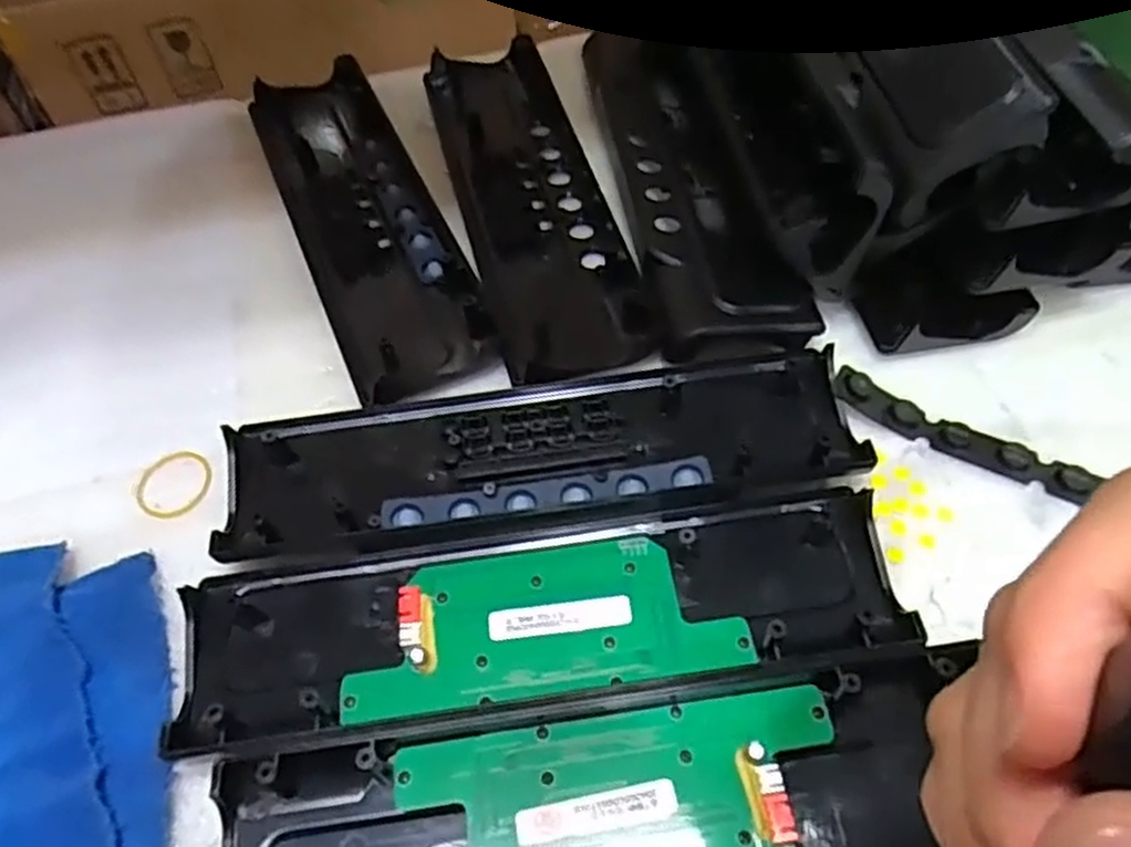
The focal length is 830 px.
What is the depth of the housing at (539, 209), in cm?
42.6
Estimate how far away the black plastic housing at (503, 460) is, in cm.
33.2
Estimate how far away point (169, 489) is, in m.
0.335
